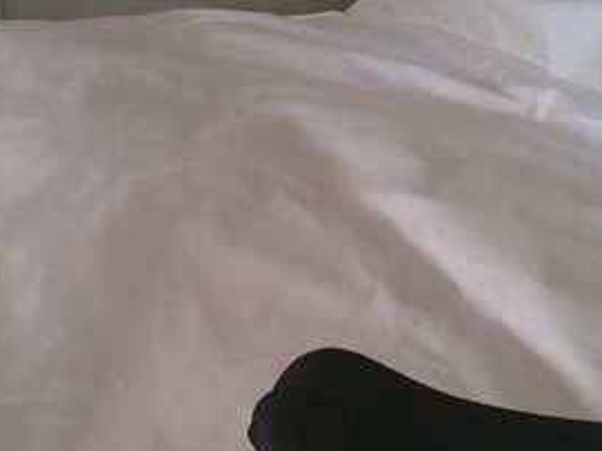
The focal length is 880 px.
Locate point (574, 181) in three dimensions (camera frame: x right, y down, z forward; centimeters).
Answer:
(21.3, -3.3, 70.5)

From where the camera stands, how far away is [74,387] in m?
0.44

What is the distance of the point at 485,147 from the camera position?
76.3 centimetres

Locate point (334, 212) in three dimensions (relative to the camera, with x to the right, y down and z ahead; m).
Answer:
(0.024, -0.009, 0.650)

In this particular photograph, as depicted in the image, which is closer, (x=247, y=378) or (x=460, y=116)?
(x=247, y=378)

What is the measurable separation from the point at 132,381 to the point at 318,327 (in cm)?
11.5

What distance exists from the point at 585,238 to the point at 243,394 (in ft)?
0.93

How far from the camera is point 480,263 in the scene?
57.6cm

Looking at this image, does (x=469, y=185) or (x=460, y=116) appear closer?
(x=469, y=185)

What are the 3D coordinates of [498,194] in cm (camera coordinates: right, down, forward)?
(14.6, -2.2, 66.7)

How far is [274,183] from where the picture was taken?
2.257 ft

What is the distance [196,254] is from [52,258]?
94mm

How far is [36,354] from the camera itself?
1.528 feet

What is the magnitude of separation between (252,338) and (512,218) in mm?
231

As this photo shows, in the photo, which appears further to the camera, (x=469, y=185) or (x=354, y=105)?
(x=354, y=105)

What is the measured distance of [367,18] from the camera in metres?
1.34

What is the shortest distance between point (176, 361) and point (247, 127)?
366mm

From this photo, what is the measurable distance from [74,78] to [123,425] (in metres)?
0.54

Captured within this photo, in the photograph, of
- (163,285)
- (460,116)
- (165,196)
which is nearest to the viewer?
(163,285)

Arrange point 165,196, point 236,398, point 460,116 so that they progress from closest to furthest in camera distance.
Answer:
1. point 236,398
2. point 165,196
3. point 460,116

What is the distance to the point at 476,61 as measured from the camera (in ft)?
3.51

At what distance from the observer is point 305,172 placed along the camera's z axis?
2.353 ft

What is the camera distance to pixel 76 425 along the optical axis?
0.42 m
